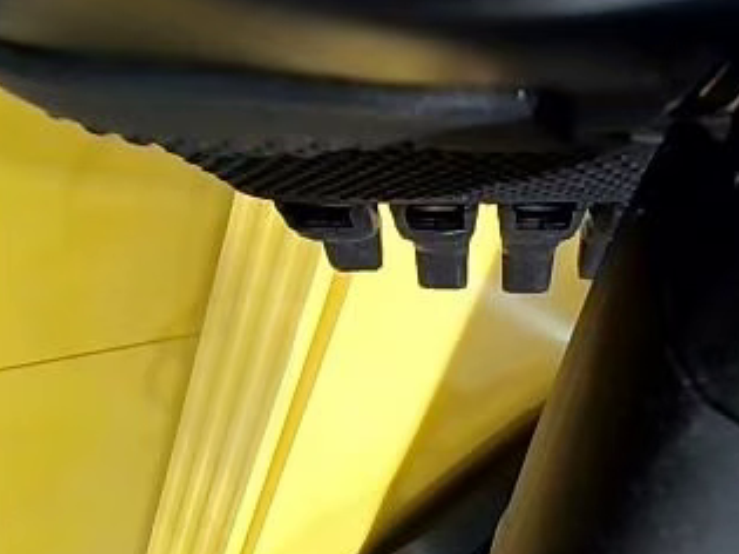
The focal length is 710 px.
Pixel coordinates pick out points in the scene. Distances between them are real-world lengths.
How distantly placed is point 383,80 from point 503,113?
0.038 feet

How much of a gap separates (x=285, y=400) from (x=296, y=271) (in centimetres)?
6.4

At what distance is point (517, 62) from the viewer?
2.43 inches

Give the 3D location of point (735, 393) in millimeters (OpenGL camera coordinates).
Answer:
(34, -11, -61)

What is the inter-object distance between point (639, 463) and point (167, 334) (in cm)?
78.4

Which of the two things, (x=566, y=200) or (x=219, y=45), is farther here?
(x=566, y=200)

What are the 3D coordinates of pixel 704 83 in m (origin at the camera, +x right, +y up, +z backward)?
(0.030, 0.017, -0.060)

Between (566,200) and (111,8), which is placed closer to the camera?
(111,8)

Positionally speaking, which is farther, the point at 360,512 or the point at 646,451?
the point at 360,512

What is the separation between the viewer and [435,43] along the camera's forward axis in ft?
0.199

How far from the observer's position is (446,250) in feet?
0.494

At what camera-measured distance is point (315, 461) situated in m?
0.368

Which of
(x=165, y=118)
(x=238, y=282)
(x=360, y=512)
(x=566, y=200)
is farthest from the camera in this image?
(x=360, y=512)

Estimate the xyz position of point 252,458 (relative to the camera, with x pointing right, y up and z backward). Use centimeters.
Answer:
(-5.3, -8.6, -34.2)

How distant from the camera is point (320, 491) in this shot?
1.269 ft

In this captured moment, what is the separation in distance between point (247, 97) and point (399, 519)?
434 millimetres

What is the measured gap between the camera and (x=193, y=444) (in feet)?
1.239

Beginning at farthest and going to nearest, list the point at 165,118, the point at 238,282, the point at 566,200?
the point at 238,282, the point at 566,200, the point at 165,118

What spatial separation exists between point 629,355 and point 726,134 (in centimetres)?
2.4

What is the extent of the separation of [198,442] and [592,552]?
0.323 m

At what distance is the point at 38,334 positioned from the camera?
0.703 m

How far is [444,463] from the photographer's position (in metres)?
0.463

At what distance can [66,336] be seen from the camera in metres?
0.724
